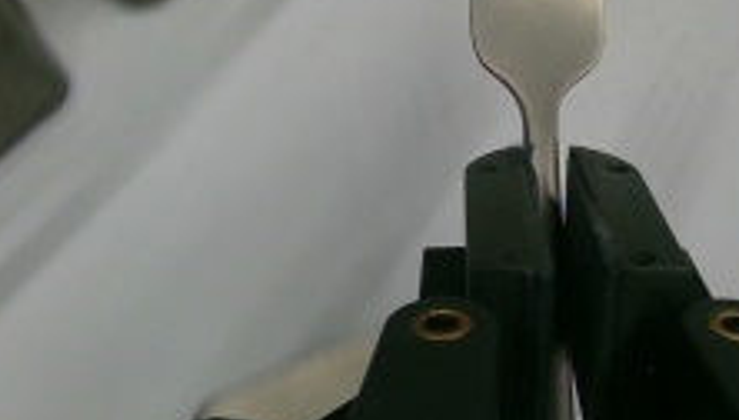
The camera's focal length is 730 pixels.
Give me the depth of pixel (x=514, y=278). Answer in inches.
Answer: 2.9 inches.
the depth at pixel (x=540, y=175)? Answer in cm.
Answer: 10.2 centimetres.
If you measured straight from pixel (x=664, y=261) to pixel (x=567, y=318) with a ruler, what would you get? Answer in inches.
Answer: 0.8 inches.
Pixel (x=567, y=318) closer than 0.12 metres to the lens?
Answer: Yes.
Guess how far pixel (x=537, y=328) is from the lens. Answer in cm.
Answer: 7.6 centimetres.
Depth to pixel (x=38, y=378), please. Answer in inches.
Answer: 6.8 inches.
